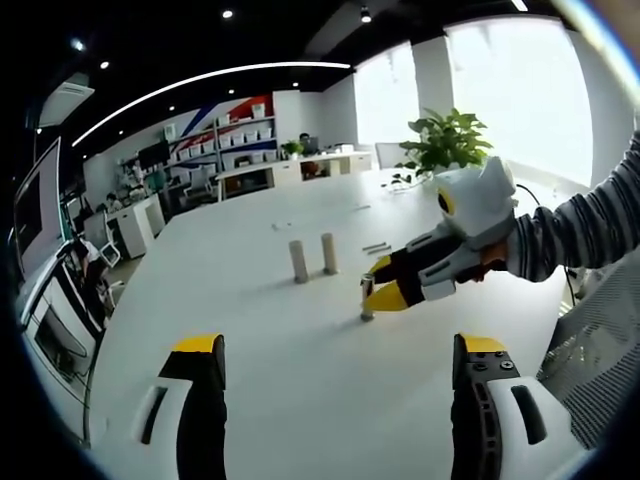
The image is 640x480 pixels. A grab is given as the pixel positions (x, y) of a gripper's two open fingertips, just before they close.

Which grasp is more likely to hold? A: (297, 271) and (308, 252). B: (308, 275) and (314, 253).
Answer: A

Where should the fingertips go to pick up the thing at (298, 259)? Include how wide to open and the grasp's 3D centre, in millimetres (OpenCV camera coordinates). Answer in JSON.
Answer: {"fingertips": [[282, 263], [314, 260]], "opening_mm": 49, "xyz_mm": [-53, 27, 318]}

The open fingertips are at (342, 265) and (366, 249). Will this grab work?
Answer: No

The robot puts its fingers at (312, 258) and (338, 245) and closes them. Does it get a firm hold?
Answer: Yes

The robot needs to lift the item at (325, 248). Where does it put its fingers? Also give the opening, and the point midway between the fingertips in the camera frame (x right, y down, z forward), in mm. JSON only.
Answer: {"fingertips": [[316, 254], [341, 252]], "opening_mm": 39, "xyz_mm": [-7, 14, 333]}

